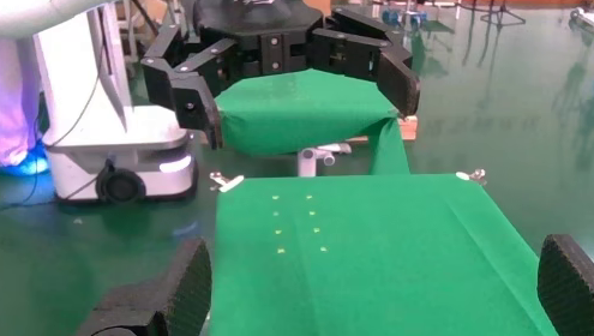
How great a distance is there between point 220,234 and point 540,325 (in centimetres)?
56.1

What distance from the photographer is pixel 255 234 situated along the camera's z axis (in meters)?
0.959

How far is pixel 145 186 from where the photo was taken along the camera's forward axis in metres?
1.976

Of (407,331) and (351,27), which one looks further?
(407,331)

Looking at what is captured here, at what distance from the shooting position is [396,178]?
1.143 metres

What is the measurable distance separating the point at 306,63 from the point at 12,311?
146.3 cm

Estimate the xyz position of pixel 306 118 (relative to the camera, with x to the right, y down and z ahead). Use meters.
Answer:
(0.030, -0.136, 1.480)

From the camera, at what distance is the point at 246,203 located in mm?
1058

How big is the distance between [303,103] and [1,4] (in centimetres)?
99.9

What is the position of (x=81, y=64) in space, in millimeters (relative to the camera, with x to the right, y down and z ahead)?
(-712, -339, 1843)

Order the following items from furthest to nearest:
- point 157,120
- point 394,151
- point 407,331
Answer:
point 157,120 > point 394,151 > point 407,331

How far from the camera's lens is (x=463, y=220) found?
987mm

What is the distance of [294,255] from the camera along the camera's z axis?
2.963 ft

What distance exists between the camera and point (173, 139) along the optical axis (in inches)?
76.16

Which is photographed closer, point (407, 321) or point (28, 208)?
point (407, 321)

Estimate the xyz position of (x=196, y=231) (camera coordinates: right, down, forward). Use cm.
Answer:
(-33.8, 21.6, 179.9)

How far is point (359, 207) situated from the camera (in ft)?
3.411

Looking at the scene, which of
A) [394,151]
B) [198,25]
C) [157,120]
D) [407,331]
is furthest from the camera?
[157,120]

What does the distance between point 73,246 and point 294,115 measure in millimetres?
856

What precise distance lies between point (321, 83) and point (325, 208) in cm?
70.2

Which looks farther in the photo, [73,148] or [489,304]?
[73,148]

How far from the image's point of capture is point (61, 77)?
6.066 ft

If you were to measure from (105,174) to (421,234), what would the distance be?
4.375 ft
